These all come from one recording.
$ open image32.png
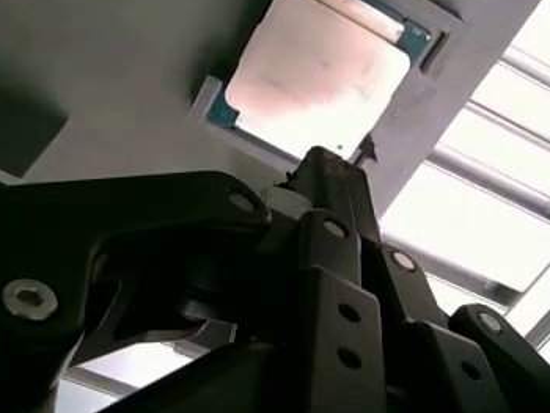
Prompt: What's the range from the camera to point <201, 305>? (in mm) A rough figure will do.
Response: 107 mm

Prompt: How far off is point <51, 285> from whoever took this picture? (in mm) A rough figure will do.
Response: 76 mm

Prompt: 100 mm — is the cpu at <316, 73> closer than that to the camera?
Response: no

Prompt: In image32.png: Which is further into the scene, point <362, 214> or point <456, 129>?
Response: point <456, 129>

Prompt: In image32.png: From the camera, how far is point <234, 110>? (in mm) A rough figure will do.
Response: 185 mm

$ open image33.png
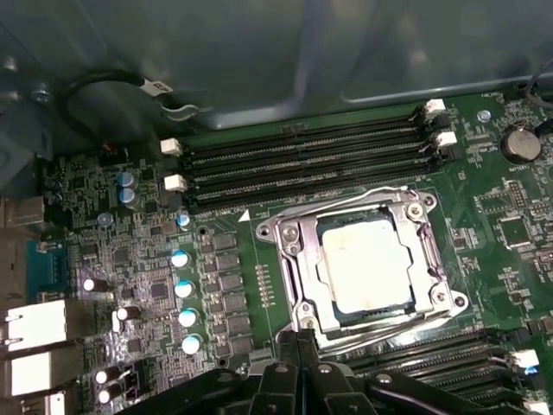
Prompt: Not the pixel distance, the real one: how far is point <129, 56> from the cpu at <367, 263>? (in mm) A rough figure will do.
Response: 143 mm

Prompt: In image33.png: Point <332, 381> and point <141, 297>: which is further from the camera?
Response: point <141, 297>

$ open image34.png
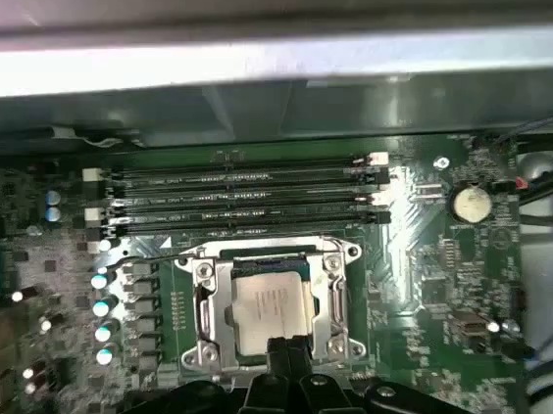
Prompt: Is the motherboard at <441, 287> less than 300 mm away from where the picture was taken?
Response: yes

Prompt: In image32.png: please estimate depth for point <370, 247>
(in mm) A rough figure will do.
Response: 129 mm

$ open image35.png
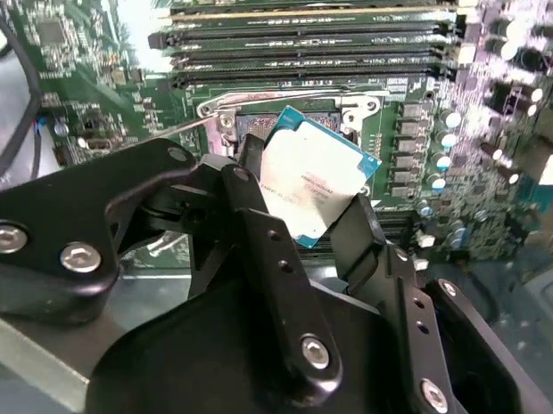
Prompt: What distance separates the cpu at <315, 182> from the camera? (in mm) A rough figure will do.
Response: 144 mm

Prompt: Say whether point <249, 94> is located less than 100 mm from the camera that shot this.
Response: no

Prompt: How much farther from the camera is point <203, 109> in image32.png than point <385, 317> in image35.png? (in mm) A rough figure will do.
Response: 95 mm

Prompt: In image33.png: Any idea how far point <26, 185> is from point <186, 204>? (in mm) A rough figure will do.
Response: 80 mm

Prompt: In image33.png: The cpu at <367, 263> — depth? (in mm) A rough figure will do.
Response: 175 mm

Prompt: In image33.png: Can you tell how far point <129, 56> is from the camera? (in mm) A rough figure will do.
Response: 135 mm

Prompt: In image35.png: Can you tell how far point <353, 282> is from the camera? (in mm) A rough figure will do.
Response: 124 mm

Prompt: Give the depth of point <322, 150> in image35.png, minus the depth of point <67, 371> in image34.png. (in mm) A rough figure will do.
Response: -68 mm

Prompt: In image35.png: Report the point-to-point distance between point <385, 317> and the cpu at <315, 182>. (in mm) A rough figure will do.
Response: 67 mm

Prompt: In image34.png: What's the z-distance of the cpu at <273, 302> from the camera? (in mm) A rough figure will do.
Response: 201 mm

